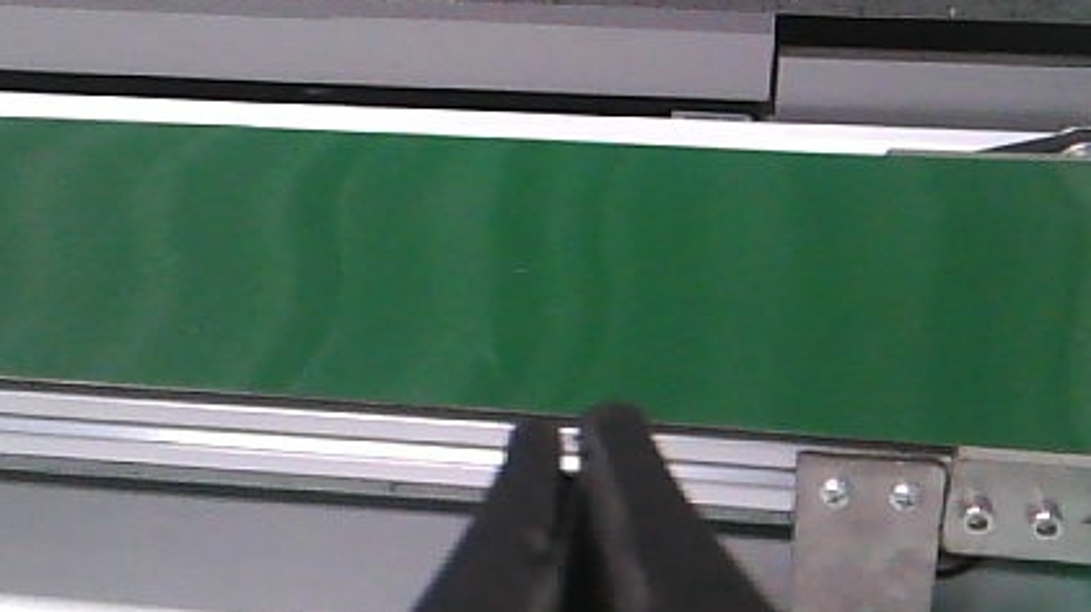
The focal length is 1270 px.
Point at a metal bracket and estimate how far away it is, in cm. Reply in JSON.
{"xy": [869, 504], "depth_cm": 29.8}
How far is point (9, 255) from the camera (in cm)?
37.2
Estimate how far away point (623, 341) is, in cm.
33.2
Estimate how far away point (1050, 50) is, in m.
0.600
